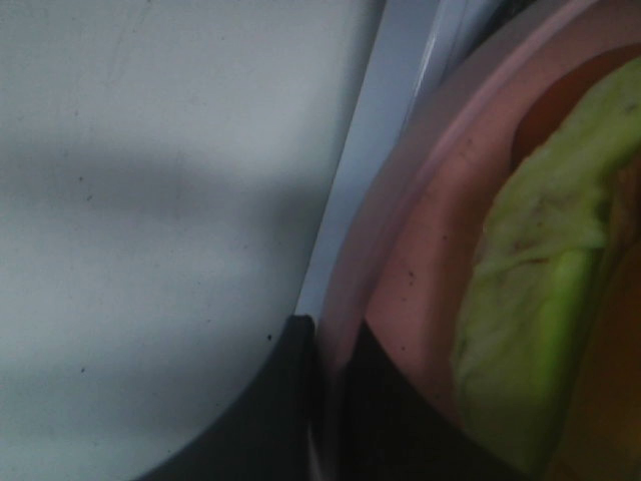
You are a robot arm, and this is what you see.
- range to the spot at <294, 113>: 17.7cm.
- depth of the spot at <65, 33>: 14.1cm.
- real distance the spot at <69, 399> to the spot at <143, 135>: 9.2cm.
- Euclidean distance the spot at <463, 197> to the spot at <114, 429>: 14.6cm.
